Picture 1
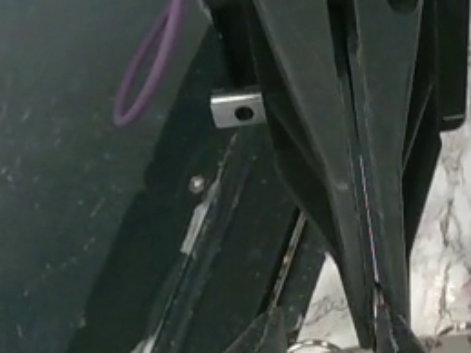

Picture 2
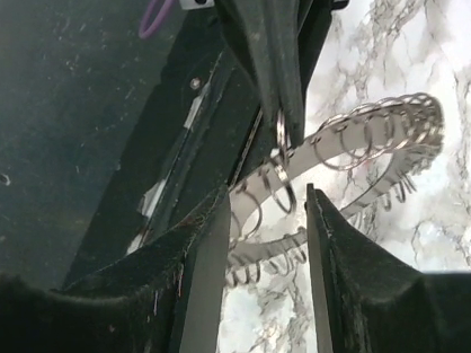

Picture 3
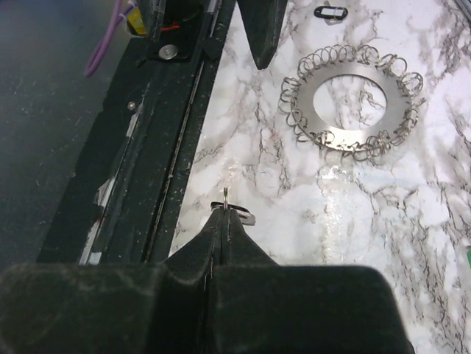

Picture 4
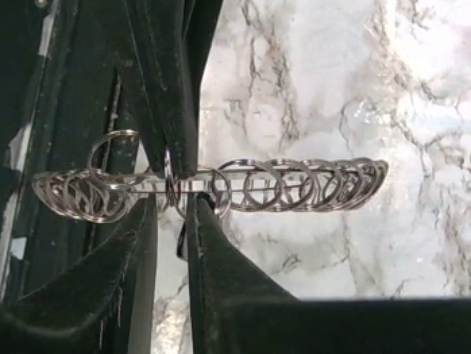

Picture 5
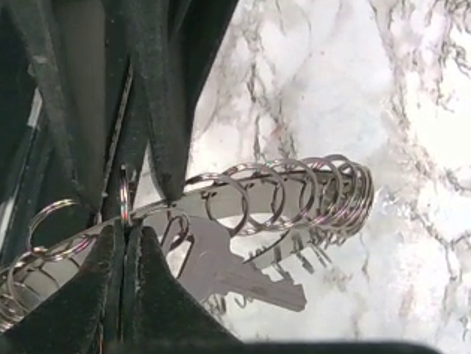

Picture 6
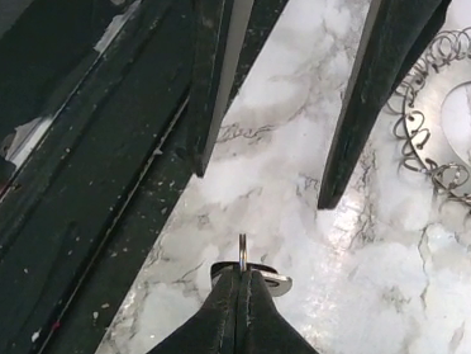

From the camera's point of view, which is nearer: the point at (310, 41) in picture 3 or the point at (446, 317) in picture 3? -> The point at (446, 317) in picture 3
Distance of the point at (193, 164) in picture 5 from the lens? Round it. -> 41 cm
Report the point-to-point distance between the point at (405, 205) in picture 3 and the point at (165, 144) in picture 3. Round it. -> 28 cm
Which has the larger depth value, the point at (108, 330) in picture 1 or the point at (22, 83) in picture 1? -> The point at (22, 83) in picture 1
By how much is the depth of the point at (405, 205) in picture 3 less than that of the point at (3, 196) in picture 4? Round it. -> 11 cm
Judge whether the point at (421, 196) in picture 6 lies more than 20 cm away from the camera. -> Yes
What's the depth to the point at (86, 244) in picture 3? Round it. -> 32 cm
